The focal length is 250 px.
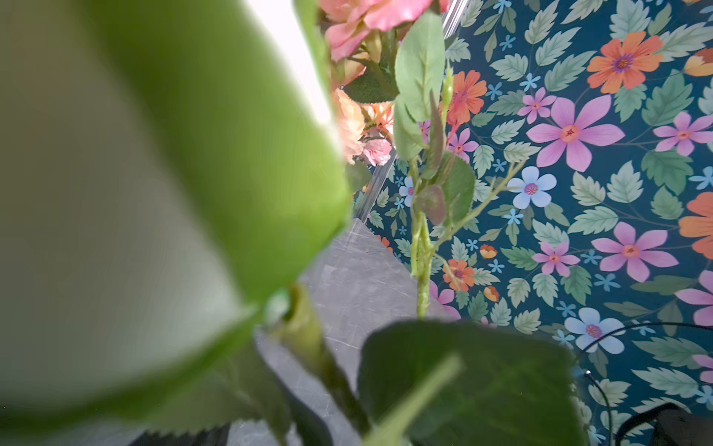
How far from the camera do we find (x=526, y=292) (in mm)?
588

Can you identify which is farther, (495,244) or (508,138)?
(495,244)

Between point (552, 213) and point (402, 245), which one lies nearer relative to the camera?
point (552, 213)

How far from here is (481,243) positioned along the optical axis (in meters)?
0.647

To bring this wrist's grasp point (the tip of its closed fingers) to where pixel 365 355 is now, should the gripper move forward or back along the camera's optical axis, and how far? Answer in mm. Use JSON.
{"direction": "back", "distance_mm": 21}

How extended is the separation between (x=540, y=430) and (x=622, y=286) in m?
0.646

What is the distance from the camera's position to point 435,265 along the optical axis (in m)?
0.748

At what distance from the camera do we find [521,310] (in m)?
0.600

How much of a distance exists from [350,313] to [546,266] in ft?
1.477

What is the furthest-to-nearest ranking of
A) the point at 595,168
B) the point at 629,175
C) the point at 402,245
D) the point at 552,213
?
1. the point at 402,245
2. the point at 552,213
3. the point at 595,168
4. the point at 629,175

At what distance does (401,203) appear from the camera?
0.813 meters

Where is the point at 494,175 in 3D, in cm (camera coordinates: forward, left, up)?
(60.8, -37.2, 11.6)

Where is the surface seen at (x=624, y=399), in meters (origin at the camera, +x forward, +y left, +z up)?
(0.488, -0.554, -0.317)

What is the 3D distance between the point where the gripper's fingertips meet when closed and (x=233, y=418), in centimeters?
3.8

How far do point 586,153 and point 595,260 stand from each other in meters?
0.198

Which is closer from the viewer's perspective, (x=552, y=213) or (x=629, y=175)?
(x=629, y=175)

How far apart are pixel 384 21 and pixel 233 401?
14.9 centimetres

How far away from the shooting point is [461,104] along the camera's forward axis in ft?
2.112

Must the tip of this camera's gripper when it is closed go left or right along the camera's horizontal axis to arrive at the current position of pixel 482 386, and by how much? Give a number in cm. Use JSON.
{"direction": "right", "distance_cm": 3.4}

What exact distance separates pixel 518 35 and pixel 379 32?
0.633m

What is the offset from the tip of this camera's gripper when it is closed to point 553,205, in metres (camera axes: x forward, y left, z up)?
(0.437, -0.454, 0.091)

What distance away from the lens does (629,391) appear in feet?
1.576

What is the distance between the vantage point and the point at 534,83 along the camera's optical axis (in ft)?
1.736

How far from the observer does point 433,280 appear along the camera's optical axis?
29.89 inches

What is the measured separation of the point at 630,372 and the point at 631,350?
4.2 cm

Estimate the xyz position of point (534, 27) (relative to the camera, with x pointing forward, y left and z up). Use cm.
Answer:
(51.9, -40.3, 38.7)

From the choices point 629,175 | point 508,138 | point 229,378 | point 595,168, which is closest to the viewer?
point 229,378
